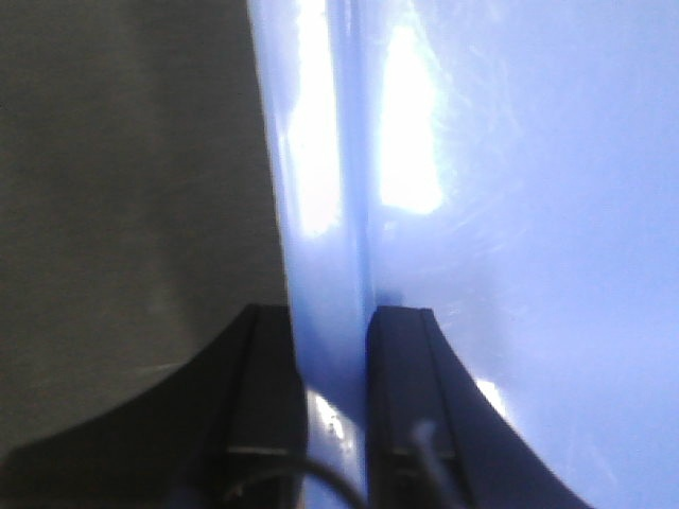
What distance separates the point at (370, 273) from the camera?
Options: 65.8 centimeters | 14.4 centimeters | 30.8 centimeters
14.4 centimeters
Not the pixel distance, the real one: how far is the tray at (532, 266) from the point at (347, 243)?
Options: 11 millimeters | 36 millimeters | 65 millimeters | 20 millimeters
65 millimeters
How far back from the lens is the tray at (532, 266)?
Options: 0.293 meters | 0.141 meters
0.141 meters
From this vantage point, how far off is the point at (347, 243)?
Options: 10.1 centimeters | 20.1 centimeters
10.1 centimeters
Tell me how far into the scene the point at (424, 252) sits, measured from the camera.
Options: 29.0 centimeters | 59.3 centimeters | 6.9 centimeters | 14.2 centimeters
14.2 centimeters
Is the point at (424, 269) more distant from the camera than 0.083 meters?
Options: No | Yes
Yes
